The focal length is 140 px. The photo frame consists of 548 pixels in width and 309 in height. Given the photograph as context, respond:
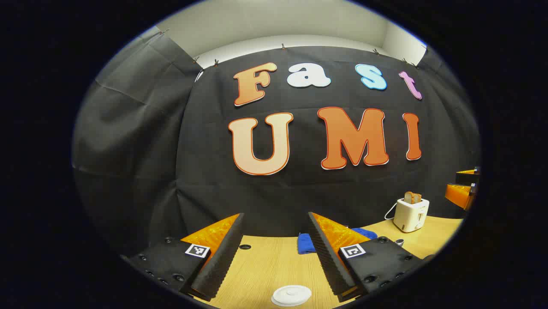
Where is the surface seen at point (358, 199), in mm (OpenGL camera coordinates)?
(404, -233, -539)

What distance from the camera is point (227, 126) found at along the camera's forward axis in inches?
26.36

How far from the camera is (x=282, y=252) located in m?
0.451

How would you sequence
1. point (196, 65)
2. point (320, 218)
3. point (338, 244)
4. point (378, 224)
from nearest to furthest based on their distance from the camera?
point (338, 244) → point (320, 218) → point (378, 224) → point (196, 65)

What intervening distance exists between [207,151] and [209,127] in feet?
0.495

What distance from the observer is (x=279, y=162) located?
61.2 cm

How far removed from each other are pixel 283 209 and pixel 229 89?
0.805 metres

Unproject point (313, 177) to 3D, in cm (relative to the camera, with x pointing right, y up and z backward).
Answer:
(17.2, -10.5, -58.4)

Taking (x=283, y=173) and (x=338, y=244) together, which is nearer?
(x=338, y=244)

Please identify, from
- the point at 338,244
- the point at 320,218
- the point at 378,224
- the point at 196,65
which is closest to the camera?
the point at 338,244

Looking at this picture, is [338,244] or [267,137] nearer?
[338,244]

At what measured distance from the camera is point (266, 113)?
2.112 ft

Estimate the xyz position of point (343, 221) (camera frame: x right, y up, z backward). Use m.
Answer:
(0.342, -0.362, -0.550)

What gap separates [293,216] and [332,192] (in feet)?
0.742

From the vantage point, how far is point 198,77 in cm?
77.6

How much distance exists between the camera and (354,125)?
55.4 centimetres

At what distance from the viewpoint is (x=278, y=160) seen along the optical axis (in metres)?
0.613

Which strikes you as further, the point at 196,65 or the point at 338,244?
the point at 196,65

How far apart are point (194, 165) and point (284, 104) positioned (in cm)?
58.6

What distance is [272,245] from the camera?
20.23 inches

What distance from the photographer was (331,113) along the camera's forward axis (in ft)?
1.888

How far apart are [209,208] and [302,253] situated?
1.702 ft

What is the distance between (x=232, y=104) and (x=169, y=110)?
0.382 metres
